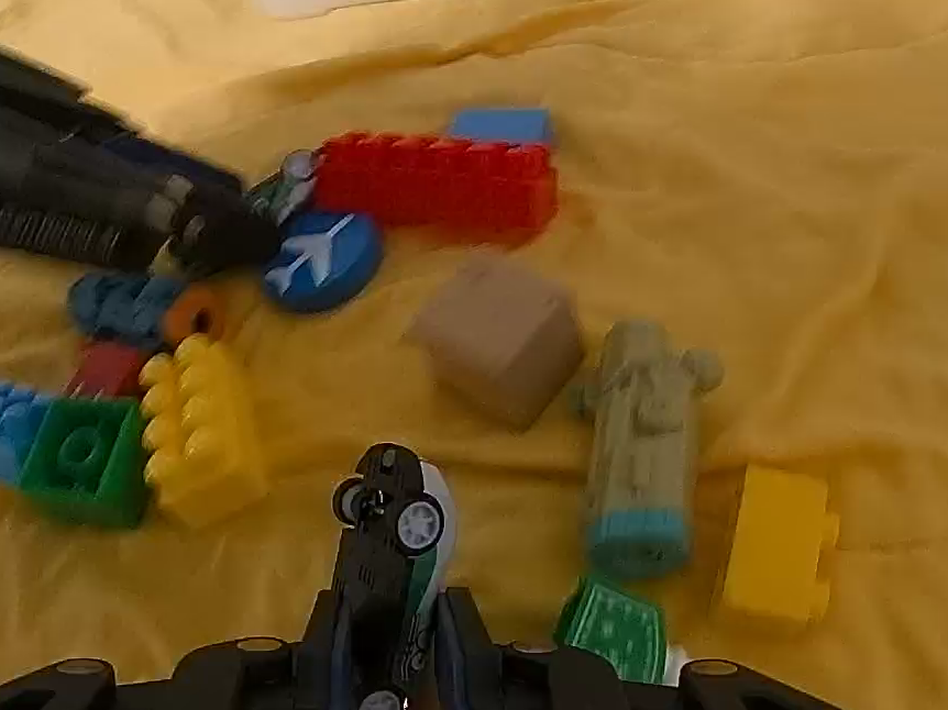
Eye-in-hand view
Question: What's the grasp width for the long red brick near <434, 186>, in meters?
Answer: about 0.031 m

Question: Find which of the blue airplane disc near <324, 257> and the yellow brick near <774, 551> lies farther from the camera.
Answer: the blue airplane disc

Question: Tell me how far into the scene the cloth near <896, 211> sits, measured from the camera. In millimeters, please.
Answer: about 195 mm

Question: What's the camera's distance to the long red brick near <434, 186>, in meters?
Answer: about 0.239 m

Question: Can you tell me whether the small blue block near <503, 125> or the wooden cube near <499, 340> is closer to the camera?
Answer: the wooden cube

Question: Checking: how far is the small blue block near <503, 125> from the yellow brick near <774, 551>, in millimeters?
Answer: about 163 mm

